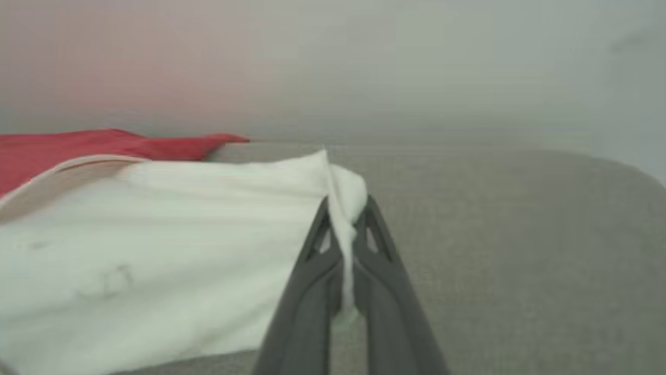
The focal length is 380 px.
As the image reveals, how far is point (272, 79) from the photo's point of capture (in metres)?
0.39

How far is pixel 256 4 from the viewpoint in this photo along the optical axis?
1.064 ft

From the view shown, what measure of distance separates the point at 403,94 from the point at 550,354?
0.923ft

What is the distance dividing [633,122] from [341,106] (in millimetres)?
359

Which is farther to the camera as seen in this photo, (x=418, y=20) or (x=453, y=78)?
(x=453, y=78)

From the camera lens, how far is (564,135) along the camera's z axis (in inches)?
17.73

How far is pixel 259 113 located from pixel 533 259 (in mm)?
312

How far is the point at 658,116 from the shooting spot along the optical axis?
16.74 inches

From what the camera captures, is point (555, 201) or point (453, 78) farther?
point (453, 78)

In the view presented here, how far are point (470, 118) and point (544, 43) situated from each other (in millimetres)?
109

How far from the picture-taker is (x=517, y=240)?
259 millimetres

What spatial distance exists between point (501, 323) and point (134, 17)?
1.255 ft

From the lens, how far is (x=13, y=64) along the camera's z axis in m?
0.37

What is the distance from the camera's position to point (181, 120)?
0.43 metres

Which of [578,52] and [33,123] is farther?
[33,123]

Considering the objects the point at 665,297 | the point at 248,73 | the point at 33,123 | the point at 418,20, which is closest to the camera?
the point at 665,297

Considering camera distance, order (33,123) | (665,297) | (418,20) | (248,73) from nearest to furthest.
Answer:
1. (665,297)
2. (418,20)
3. (248,73)
4. (33,123)

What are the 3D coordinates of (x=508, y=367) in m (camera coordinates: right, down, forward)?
(0.099, 0.102, 0.205)

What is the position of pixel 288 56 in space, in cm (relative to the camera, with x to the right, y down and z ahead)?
(-4.3, -12.9, 36.7)

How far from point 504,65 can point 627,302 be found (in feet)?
0.80

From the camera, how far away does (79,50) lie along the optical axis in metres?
0.36

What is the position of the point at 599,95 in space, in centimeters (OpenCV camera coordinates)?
(30.0, -10.3, 40.1)

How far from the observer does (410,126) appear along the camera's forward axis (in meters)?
0.44
